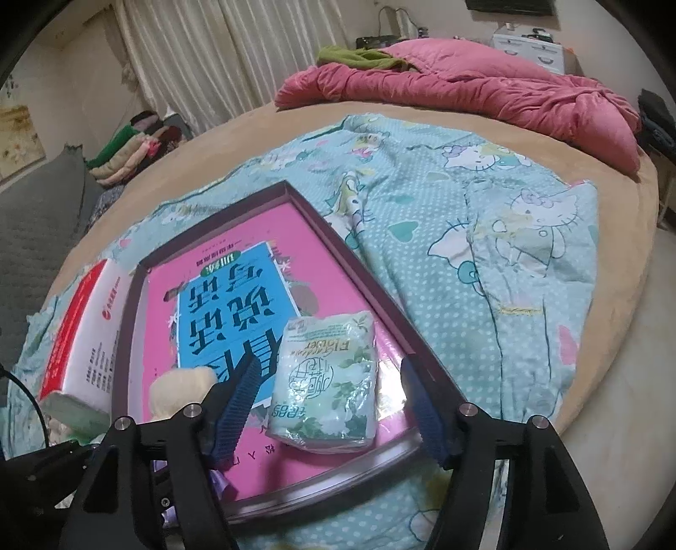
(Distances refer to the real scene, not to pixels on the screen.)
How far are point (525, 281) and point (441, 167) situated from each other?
18.8 centimetres

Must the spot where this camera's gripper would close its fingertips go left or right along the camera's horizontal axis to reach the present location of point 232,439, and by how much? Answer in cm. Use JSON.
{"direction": "left", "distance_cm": 3.7}

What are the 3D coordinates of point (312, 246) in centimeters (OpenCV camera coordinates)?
(-2.0, -4.1, 24.3)

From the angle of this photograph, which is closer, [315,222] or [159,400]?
[159,400]

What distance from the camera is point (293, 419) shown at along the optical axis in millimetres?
118

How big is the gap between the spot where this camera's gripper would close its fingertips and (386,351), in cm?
4.2

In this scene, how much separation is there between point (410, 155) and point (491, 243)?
6.86 inches

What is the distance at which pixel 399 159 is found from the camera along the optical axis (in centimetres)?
29.4

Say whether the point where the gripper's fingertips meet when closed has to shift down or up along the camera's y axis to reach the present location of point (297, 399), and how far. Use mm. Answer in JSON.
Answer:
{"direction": "down", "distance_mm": 20}

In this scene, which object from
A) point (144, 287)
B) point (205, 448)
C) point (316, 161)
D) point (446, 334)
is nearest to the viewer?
point (205, 448)

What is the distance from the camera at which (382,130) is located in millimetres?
390

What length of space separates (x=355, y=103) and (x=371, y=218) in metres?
0.68

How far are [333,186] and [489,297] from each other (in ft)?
0.74

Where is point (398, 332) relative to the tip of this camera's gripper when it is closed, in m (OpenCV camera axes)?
(0.038, -0.011, 0.022)

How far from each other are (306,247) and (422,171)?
16.9 centimetres

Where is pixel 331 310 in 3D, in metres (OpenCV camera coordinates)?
(-0.001, 0.015, 0.190)

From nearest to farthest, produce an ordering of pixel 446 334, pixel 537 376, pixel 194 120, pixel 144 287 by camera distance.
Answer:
pixel 537 376
pixel 446 334
pixel 144 287
pixel 194 120

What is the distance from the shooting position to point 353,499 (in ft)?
0.34

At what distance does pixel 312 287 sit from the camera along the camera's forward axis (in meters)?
0.21

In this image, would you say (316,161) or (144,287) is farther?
(316,161)

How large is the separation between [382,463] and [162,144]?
7.054 ft

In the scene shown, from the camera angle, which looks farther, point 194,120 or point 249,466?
point 194,120

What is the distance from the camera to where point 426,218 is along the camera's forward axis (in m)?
0.22

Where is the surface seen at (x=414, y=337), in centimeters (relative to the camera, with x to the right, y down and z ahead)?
(4.3, 2.5, 13.2)

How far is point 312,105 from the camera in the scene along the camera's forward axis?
0.81 metres

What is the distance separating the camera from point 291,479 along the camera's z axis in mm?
117

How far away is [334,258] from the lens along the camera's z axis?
22.4 centimetres
